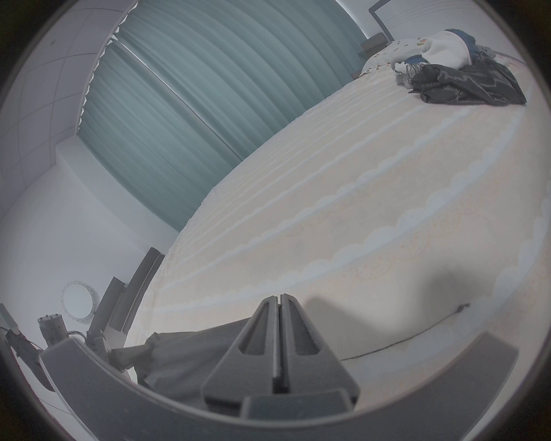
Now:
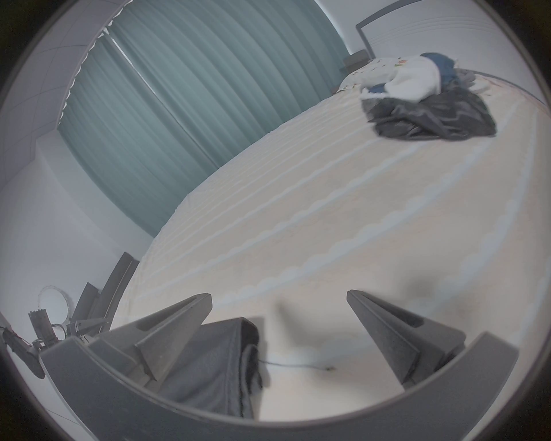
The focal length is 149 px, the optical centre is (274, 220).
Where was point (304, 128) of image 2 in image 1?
[336, 108]
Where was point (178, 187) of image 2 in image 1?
[203, 182]
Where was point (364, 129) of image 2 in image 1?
[407, 98]
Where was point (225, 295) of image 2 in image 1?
[281, 276]
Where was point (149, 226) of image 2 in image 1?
[174, 222]
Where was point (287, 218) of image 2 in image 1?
[353, 180]
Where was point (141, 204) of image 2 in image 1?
[167, 200]
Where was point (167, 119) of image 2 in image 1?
[188, 115]
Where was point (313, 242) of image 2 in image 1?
[399, 197]
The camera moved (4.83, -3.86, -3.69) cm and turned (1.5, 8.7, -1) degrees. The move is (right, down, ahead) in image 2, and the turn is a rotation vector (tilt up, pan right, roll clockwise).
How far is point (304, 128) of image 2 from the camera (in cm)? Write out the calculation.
Same point in image 1: (336, 108)
Lens distortion: too large to triangulate
Depth by eye ≈ 51.7 cm
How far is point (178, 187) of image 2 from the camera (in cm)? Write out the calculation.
Same point in image 1: (203, 182)
Lens distortion: too large to triangulate
Depth by eye ≈ 151.1 cm
